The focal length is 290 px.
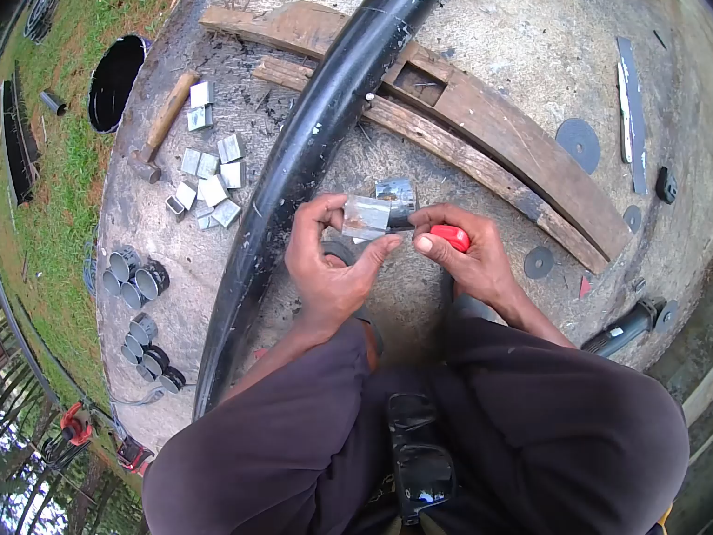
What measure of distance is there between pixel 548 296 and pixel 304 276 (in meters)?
0.446

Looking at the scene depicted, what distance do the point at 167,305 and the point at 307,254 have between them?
1.570ft

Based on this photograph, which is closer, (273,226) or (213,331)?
(273,226)

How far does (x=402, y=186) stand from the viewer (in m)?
0.349

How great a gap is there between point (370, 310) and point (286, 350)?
21.8 cm

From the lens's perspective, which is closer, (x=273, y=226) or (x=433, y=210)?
(x=433, y=210)

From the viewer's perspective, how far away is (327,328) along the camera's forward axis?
285mm

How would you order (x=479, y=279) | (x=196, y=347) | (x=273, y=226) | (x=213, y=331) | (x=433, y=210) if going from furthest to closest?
(x=196, y=347) > (x=213, y=331) > (x=273, y=226) > (x=433, y=210) > (x=479, y=279)

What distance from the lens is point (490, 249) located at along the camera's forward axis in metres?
0.249

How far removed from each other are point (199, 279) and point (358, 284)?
15.18 inches

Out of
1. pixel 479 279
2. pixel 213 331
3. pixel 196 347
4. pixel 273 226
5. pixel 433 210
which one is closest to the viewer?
pixel 479 279

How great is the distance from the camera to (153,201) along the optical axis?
0.429 m

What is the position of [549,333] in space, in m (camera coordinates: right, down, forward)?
(0.215, 0.073, 0.260)

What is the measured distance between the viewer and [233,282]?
1.161 ft

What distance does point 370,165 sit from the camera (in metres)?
0.396

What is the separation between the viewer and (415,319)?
49.0 centimetres

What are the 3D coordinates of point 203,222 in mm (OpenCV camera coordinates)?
(-256, -76, 427)

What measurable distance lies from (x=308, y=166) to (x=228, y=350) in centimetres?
31.1

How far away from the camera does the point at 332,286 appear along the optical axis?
26.0cm

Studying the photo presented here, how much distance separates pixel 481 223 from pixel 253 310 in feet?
1.038

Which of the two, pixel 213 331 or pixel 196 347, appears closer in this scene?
pixel 213 331

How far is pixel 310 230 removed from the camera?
0.784ft

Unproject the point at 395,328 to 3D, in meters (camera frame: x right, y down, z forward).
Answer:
(0.070, 0.108, 0.503)
